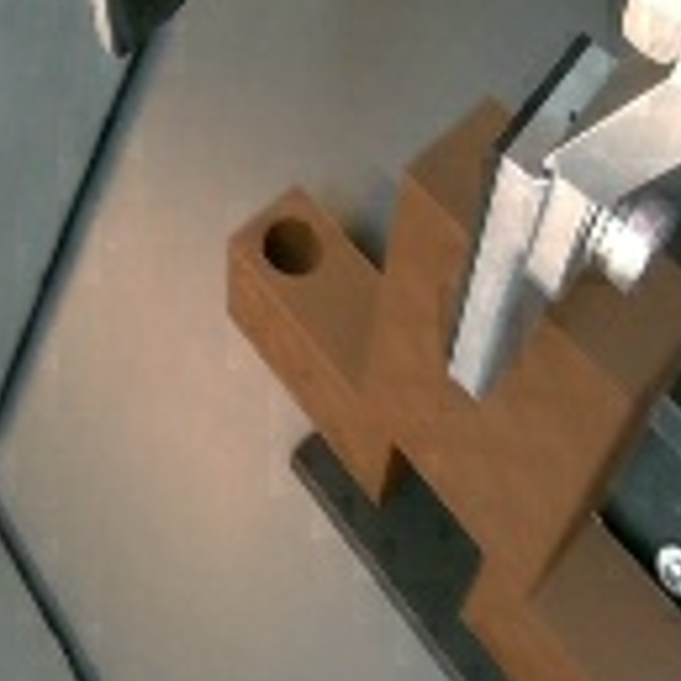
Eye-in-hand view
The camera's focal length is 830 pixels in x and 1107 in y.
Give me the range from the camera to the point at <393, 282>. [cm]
Roughly 20.2 cm.
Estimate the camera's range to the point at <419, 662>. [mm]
284 mm.
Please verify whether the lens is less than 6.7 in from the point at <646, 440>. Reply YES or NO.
NO.
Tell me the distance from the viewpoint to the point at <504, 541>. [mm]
It's 213 mm away.
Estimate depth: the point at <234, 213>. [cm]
I'd say 31.9 cm.
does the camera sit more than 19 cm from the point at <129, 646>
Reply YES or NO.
YES.
